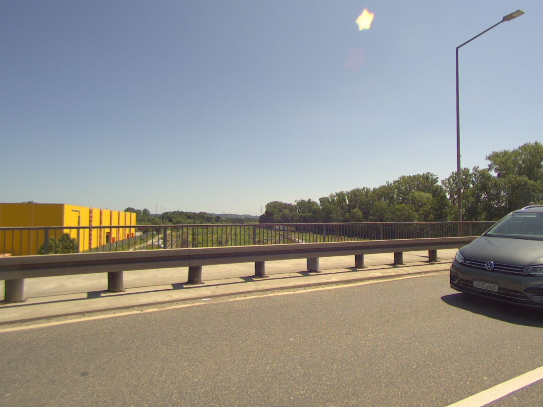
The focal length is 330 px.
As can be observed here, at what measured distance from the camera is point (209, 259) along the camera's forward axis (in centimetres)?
607

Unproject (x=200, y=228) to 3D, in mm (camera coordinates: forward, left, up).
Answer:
(9118, 1917, -654)

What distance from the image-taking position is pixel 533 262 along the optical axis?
498 centimetres

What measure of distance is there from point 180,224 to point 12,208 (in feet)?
300

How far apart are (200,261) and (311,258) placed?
2.61m

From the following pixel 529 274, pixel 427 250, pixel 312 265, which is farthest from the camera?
pixel 427 250

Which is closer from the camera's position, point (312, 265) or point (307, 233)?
point (312, 265)

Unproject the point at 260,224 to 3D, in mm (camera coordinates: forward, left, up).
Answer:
(9784, 325, -596)

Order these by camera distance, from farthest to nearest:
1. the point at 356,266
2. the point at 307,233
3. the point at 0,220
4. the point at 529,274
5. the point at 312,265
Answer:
the point at 0,220 > the point at 307,233 > the point at 356,266 > the point at 312,265 > the point at 529,274

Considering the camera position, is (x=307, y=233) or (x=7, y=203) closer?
(x=307, y=233)

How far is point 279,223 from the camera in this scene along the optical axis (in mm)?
10049

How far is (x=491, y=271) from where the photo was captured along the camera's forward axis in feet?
17.6

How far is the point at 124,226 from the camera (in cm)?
818

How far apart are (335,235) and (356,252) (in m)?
3.44

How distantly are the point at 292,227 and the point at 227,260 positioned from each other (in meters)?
4.38

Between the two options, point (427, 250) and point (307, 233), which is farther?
point (307, 233)

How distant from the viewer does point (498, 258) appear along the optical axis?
5359mm

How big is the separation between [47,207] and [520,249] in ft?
313

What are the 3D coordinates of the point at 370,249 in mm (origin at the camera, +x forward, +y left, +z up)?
(7860, -2354, -1058)

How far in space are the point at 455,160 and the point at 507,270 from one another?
10.6 m

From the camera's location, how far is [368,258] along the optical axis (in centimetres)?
945

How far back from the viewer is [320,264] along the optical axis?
8348 mm

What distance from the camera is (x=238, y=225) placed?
9.53m
